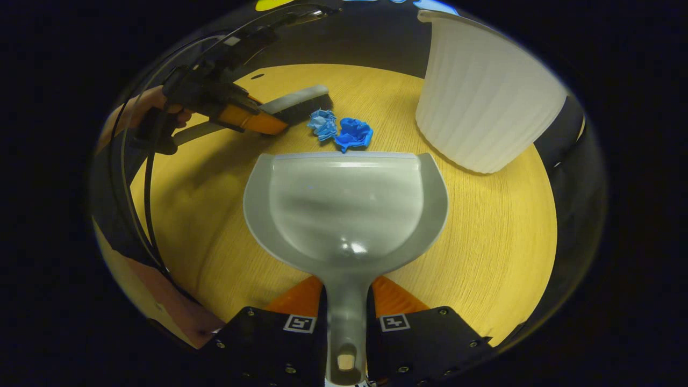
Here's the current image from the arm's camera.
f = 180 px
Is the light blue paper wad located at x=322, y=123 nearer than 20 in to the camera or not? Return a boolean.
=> true
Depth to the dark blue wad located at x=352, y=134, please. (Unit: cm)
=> 21.1 cm
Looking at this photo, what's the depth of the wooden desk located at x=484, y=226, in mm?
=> 169 mm
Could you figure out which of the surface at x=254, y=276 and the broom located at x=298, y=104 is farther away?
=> the broom located at x=298, y=104
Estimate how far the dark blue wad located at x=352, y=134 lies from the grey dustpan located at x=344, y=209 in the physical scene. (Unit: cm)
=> 11.3 cm
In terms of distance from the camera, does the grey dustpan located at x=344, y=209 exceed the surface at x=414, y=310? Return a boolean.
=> true
